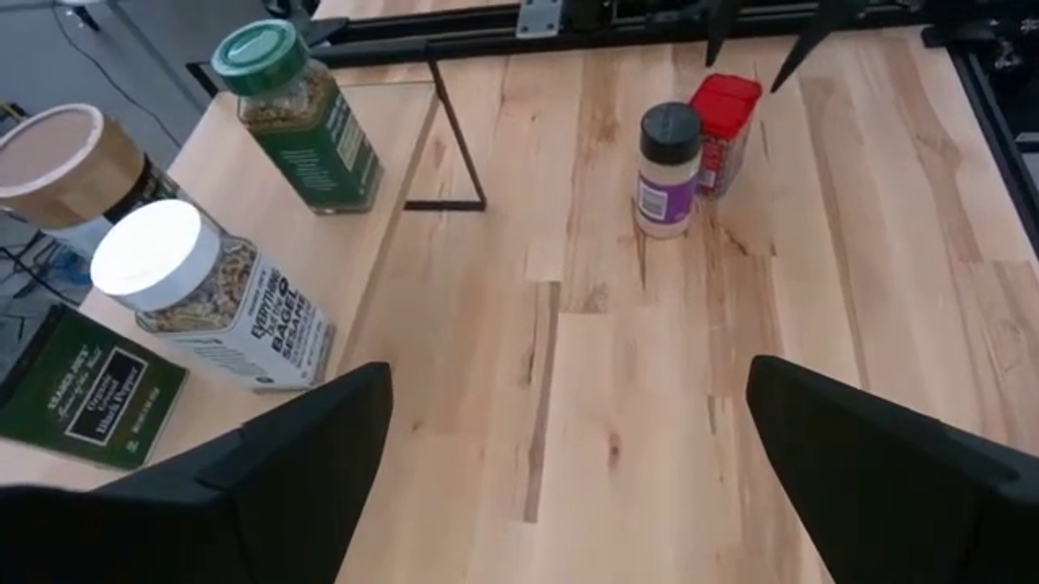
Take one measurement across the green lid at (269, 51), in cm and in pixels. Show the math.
Real size ≈ 4.1 cm
Endpoints: (224, 79), (297, 34)
Size in the image = √((297 - 224)² + (79 - 34)²) = 86 px
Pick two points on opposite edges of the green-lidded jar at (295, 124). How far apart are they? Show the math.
Real size ≈ 5.3 cm
Endpoints: (263, 149), (339, 91)
Size in the image = √((339 - 263)² + (149 - 91)²) = 96 px
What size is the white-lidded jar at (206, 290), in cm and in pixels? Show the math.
Real size ≈ 10.8 cm
Endpoints: (109, 230), (323, 363)
Size in the image = √((323 - 109)² + (363 - 230)²) = 252 px
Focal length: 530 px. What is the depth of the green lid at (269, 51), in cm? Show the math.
Depth = focal length · real size / size in the image = 530 · 4.1 / 86 = 25.3 cm
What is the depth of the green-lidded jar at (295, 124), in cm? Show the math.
Depth = focal length · real size / size in the image = 530 · 5.3 / 96 = 29.3 cm
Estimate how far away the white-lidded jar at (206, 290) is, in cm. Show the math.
Depth = focal length · real size / size in the image = 530 · 10.8 / 252 = 22.7 cm
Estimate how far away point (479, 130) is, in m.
0.573
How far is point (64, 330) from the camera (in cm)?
22.9
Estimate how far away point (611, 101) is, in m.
0.564
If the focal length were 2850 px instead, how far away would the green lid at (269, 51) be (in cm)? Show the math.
Depth = focal length · real size / size in the image = 2850 · 4.1 / 86 = 135.9 cm
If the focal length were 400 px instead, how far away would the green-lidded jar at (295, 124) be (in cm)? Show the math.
Depth = focal length · real size / size in the image = 400 · 5.3 / 96 = 22.1 cm
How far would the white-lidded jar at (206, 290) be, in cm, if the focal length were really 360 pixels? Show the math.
Depth = focal length · real size / size in the image = 360 · 10.8 / 252 = 15.4 cm
